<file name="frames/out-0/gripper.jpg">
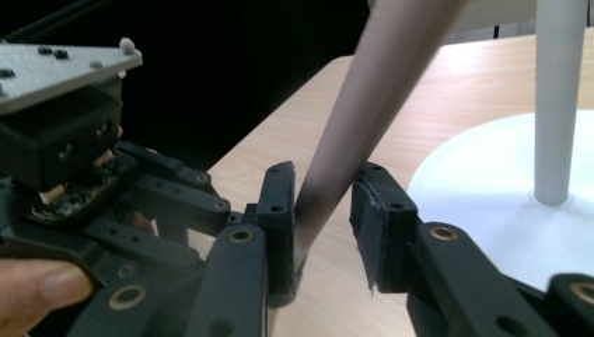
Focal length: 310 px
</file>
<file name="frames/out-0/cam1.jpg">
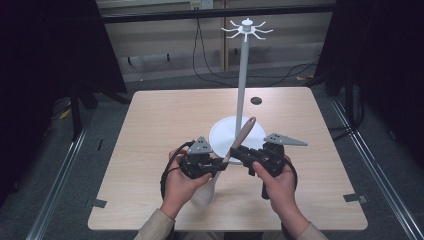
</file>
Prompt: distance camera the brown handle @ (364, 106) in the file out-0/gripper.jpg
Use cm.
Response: Maybe 7.2 centimetres.

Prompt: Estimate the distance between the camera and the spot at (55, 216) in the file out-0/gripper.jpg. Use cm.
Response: Close to 12.2 centimetres.

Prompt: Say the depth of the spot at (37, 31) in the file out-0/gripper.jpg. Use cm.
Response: Roughly 92.0 centimetres.

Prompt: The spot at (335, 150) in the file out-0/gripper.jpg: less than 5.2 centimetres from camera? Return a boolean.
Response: false

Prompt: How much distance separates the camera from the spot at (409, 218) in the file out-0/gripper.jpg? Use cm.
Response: Roughly 7.3 centimetres.

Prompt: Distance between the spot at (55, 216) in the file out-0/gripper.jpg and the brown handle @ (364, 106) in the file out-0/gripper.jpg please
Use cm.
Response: Close to 12.9 centimetres.

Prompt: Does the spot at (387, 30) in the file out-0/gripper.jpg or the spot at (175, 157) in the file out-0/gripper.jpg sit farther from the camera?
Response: That's the spot at (175, 157) in the file out-0/gripper.jpg.

